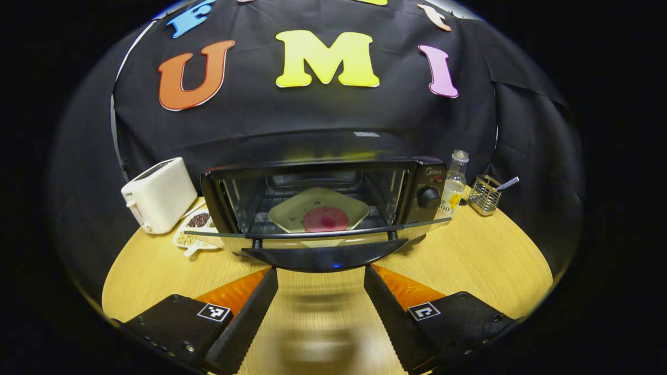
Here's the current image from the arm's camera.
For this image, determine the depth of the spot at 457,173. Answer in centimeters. It's roughly 29.7cm from the lens.
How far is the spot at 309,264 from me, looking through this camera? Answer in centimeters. Its depth is about 12.3cm.
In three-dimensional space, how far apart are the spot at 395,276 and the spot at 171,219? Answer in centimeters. About 47.0cm apart.
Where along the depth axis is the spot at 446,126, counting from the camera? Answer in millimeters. Its depth is about 565mm.
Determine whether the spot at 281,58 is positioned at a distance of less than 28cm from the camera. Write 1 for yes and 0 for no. 0
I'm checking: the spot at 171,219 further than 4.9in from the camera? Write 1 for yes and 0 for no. 1
